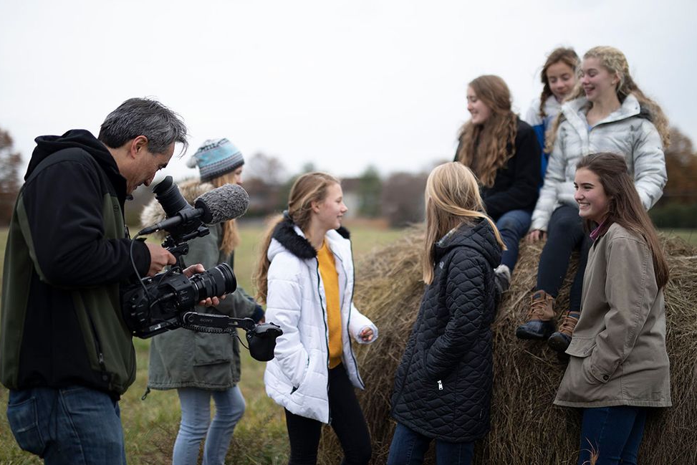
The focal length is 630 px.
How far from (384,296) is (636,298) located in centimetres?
233

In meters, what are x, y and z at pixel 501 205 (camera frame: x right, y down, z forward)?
(1.23, -0.22, 5.08)

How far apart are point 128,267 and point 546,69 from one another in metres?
4.51

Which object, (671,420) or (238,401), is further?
(238,401)

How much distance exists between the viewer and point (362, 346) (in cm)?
512

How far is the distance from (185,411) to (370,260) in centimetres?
262

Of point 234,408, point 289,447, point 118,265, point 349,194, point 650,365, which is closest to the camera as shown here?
point 118,265

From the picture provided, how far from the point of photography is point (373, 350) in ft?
16.2

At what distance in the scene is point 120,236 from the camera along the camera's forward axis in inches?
115

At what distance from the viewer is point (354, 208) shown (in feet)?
180

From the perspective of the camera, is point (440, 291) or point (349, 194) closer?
point (440, 291)

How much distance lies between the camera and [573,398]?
3.68 metres

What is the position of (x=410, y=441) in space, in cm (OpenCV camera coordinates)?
(37, 127, 385)

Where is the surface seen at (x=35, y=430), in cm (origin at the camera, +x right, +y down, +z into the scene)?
(-129, 82, 262)

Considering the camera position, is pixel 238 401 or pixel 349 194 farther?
pixel 349 194

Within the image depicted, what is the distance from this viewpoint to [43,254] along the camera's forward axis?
8.11 feet

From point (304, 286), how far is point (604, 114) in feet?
8.82

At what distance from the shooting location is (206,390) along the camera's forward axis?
14.6 feet

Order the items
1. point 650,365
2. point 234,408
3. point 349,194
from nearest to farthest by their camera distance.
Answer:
point 650,365 < point 234,408 < point 349,194

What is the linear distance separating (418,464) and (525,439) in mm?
718

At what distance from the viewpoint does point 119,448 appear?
2.75 meters

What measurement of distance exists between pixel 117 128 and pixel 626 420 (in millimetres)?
3106

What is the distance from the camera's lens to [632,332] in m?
3.43
